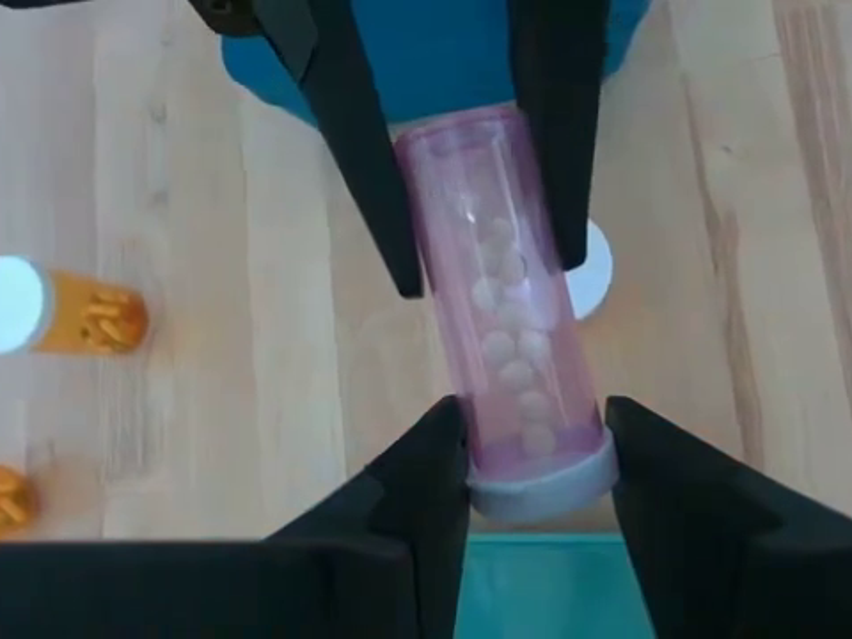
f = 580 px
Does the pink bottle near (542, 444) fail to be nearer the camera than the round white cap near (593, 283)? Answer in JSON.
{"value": "no"}
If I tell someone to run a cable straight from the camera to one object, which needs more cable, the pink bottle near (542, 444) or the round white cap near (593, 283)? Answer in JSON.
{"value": "the round white cap"}
